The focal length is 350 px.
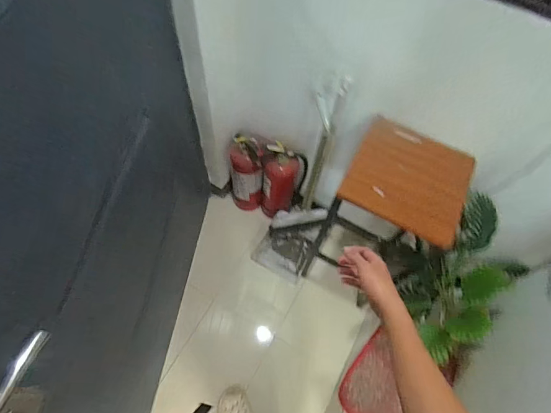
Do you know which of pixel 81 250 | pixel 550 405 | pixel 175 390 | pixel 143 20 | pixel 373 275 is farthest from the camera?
pixel 175 390

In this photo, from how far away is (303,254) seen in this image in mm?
1542

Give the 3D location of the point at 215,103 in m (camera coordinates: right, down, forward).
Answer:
(-0.208, -0.351, 1.188)

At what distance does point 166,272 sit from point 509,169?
1.072 m

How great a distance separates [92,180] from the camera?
670 mm

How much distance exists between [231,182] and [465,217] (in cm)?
93.9

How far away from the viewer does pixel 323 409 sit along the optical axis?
51.10 inches

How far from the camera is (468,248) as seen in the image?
3.388ft

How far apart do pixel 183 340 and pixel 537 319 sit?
122.0 centimetres

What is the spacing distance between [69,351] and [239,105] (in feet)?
2.868

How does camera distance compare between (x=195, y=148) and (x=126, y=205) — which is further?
(x=195, y=148)

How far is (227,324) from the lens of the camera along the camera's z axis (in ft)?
4.724

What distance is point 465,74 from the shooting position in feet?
2.843

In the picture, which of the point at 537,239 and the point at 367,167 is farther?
the point at 537,239

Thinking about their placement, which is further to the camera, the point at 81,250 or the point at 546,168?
the point at 546,168

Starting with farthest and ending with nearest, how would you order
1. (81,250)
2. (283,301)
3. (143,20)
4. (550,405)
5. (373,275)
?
(283,301) > (550,405) > (143,20) > (81,250) > (373,275)

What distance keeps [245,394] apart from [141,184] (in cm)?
91.1

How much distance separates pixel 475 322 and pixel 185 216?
106.1cm

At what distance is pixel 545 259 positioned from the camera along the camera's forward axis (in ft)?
3.583

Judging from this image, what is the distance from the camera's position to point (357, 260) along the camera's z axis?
1.951 ft

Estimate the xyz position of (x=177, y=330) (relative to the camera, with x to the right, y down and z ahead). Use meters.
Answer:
(-0.398, 0.500, 1.401)

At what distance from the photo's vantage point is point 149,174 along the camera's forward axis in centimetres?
90.3

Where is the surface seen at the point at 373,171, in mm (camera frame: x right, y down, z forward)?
(257, -92, 912)
